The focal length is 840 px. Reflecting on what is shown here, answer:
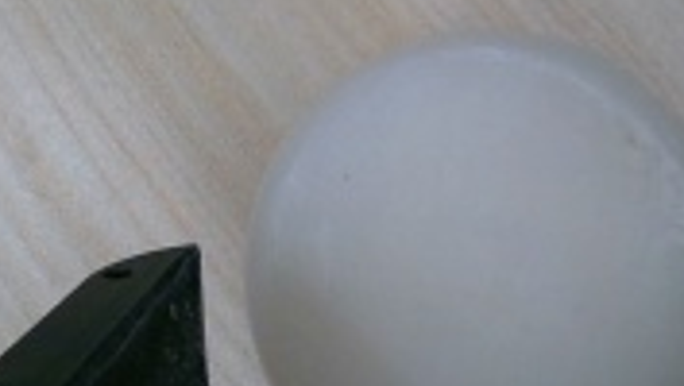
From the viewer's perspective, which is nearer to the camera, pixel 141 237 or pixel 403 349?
pixel 403 349

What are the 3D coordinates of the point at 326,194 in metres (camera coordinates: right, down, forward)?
(-0.002, 0.000, 0.110)

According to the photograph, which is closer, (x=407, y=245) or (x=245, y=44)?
(x=407, y=245)

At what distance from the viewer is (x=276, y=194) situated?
0.370 feet

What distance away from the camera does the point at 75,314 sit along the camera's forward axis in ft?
0.265

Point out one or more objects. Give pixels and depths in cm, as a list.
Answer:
- ball (484, 275): 10.6 cm

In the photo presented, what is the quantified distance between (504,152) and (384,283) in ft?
0.075

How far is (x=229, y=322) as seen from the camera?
0.479ft

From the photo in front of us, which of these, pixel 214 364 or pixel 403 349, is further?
pixel 214 364

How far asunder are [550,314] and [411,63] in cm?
3.7

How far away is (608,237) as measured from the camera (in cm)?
10.5

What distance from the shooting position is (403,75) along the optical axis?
0.363 ft

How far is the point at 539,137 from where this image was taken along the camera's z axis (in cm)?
10.7

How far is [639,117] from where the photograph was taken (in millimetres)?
107

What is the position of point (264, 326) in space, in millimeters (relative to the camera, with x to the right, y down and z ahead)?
(-10, 18, 113)

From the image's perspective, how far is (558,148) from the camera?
106mm

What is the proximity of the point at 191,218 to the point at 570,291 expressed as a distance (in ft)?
0.232
